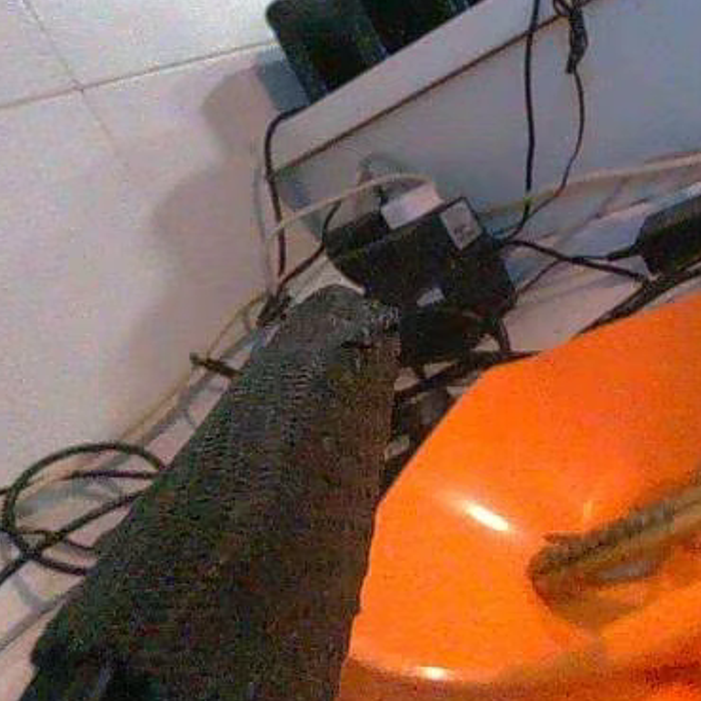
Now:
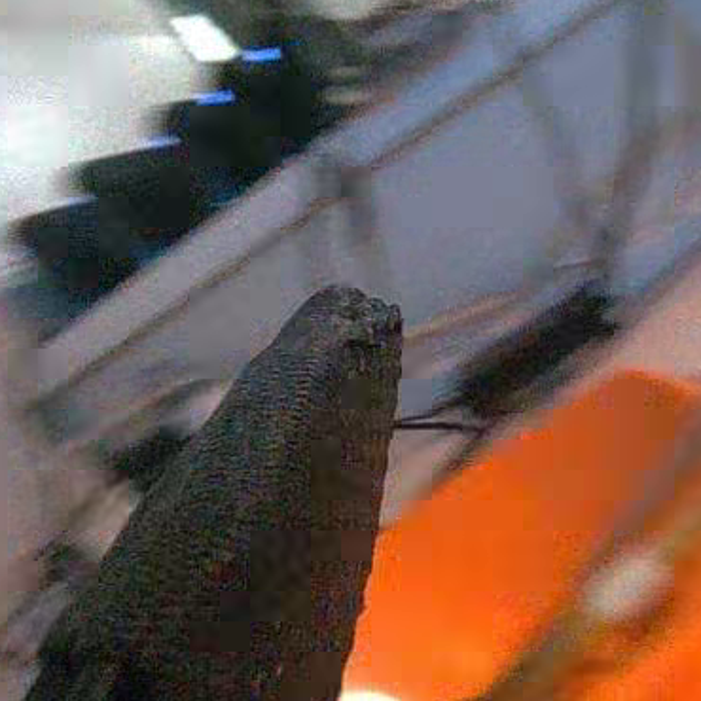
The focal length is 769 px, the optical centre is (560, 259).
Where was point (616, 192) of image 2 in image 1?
out of view
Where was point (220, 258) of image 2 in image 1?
[439, 66]
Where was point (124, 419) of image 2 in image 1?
[337, 202]
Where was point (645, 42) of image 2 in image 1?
out of view
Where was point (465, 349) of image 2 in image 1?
[658, 201]
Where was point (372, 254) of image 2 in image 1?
[583, 86]
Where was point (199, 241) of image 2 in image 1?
[422, 45]
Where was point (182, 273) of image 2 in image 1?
[403, 75]
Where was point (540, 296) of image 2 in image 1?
out of view
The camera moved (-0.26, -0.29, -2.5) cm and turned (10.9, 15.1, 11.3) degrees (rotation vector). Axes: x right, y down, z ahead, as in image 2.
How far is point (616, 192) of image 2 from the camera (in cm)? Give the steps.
Match in image 1: out of view, so can't triangulate
Depth by eye ≈ 55.0 cm
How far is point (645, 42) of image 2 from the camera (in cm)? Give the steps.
Match in image 1: out of view, so can't triangulate
Depth by eye ≈ 51.7 cm
